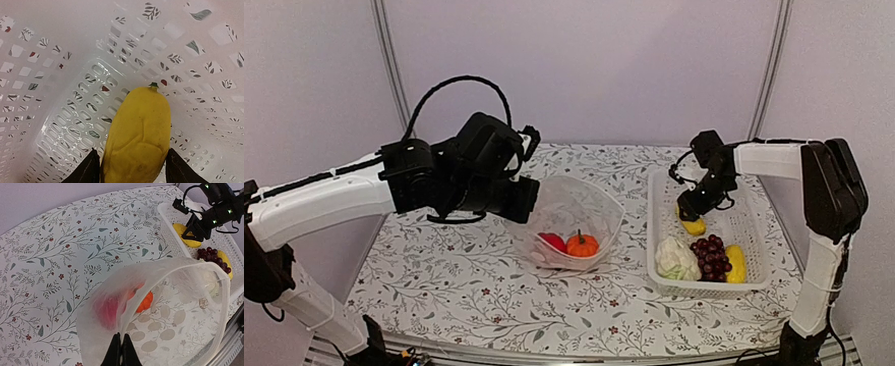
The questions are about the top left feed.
The white basket @ [73, 122] lies ahead of the gripper tips, along the gripper axis, by 27 millimeters.
I need to move sideways to line up with the white basket @ [73, 122], and the move is 53 millimeters left.
